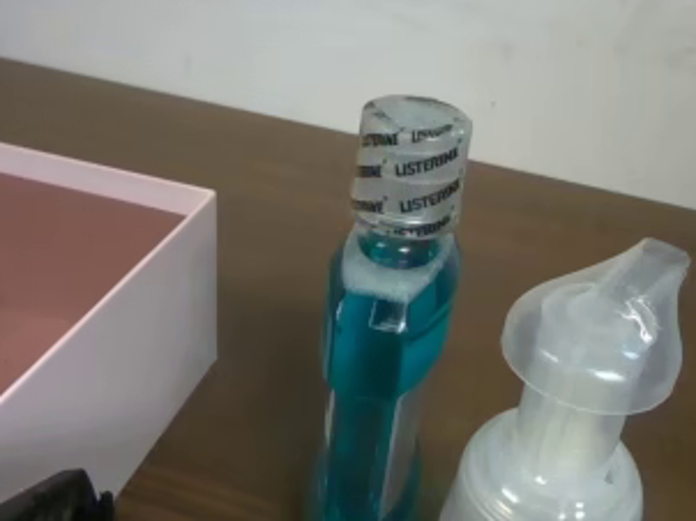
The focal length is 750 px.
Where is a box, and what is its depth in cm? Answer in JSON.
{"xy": [47, 250], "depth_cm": 35.0}
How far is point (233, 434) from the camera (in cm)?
32.8
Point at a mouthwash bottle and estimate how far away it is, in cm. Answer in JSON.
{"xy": [397, 263], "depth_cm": 21.3}
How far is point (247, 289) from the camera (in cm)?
42.4
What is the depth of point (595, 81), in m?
0.594
